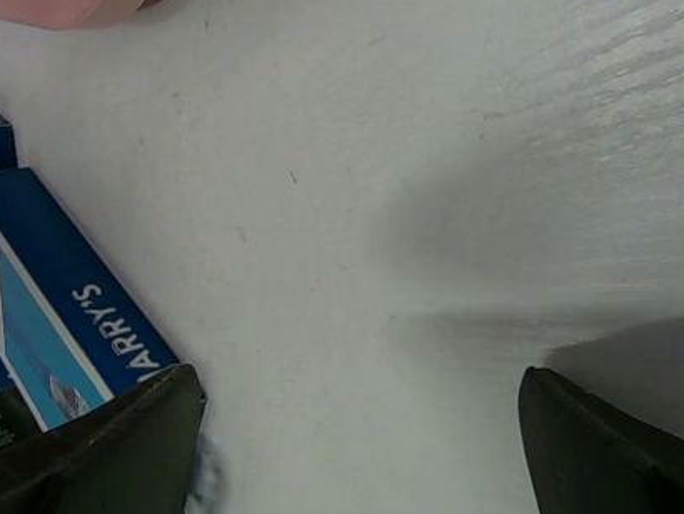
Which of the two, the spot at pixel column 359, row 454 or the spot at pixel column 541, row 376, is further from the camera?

the spot at pixel column 359, row 454

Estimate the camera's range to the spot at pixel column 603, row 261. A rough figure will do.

0.13 m

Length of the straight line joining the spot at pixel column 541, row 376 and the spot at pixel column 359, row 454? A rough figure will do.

0.09 m

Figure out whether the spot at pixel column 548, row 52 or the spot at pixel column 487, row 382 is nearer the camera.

the spot at pixel column 548, row 52

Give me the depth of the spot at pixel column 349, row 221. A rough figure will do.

0.18 m

